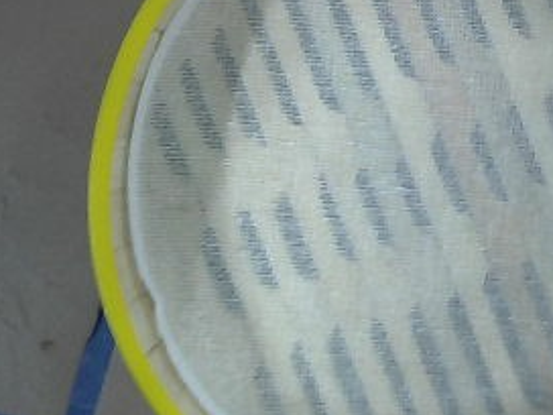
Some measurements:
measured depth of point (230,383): 33.2 cm
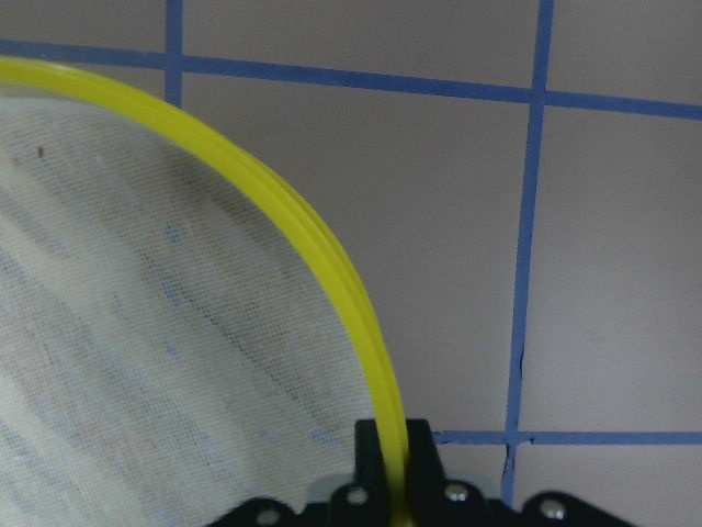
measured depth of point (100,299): 16.6 cm
